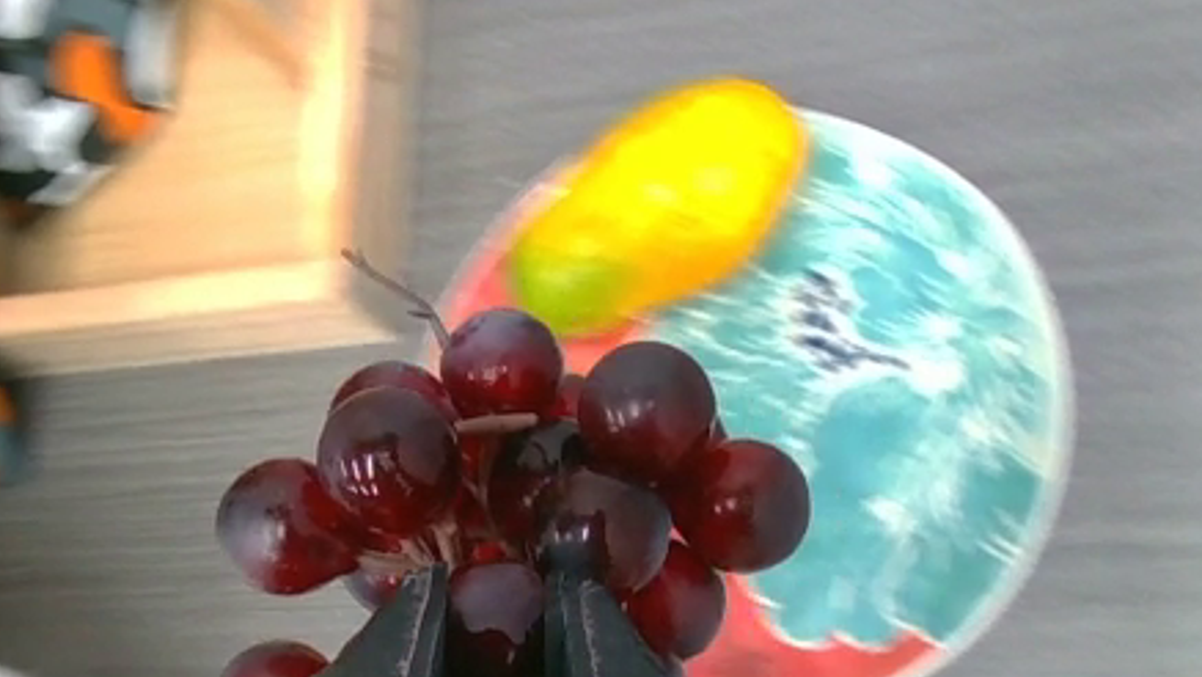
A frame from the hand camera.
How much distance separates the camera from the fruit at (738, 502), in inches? Roughly 6.3 in.
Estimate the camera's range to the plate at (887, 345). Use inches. Roughly 14.4 in.
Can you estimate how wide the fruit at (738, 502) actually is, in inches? Roughly 0.8 in.
